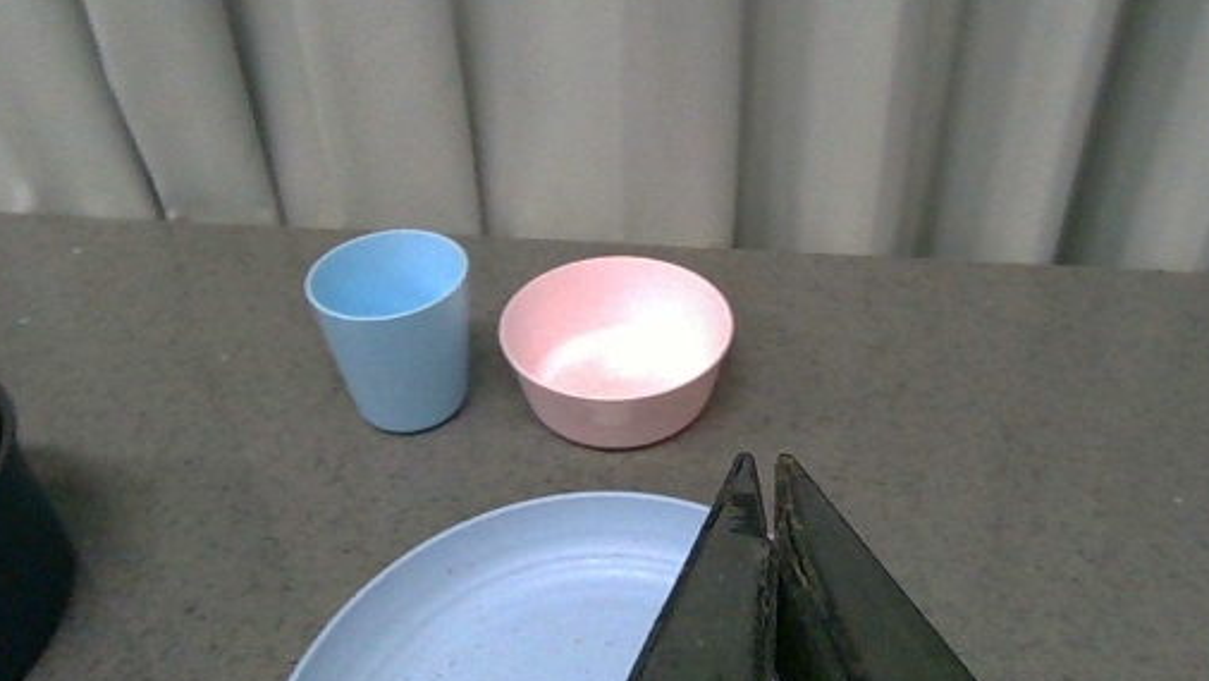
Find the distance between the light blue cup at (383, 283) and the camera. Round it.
around 0.51 metres
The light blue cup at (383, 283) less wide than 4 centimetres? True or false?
false
